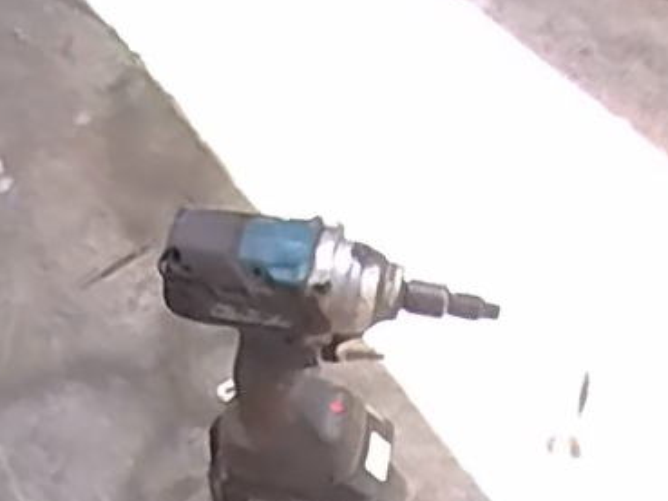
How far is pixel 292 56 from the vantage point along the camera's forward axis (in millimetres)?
1136

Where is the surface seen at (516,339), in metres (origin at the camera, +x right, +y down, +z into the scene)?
(0.136, 0.066, 0.831)

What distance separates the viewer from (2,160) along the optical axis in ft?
3.204

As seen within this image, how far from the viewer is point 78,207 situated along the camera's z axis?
37.71 inches

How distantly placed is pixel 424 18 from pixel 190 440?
0.521 meters

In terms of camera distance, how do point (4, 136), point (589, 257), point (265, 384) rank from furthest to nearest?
point (4, 136) > point (589, 257) > point (265, 384)

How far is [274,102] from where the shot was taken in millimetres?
1125

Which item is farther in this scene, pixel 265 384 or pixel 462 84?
pixel 462 84

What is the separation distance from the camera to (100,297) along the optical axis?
0.889 m

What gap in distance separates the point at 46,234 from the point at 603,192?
1.522 feet

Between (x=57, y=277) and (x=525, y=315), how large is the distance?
14.76 inches

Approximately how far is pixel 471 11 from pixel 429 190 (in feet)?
0.743

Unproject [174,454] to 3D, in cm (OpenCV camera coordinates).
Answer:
(-11.3, 14.5, 78.0)

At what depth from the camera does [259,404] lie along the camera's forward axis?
2.234 ft

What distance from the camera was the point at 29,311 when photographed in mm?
879

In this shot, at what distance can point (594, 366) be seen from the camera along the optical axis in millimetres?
809

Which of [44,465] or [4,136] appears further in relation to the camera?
[4,136]

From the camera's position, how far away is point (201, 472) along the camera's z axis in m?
0.773

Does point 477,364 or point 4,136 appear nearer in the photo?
point 477,364

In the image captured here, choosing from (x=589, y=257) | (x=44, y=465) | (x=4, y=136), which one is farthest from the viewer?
(x=4, y=136)

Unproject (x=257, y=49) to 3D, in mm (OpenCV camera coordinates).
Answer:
(-77, -199, 1146)

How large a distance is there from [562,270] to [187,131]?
0.348 m

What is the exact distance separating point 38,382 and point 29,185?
0.215 meters
